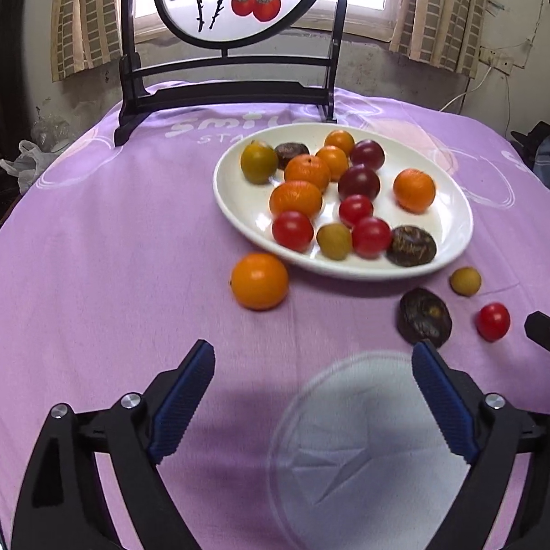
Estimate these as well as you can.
Input: Which horizontal direction does the orange at pixel [259, 279] take toward the smaller red tomato at pixel [492, 320] in this image, right or left?
Output: right
Input: Where is the white oval plate at pixel [242, 201] relative to the dark brown fruit at pixel [413, 246] in the image, left or right?
Output: left
Input: Would you say the orange at pixel [259, 279] is wider than 2 centimetres?
Output: Yep
Input: To get to the white oval plate at pixel [242, 201], what vertical direction in the photo does the smaller red tomato at pixel [492, 320] need to move in?
Output: up
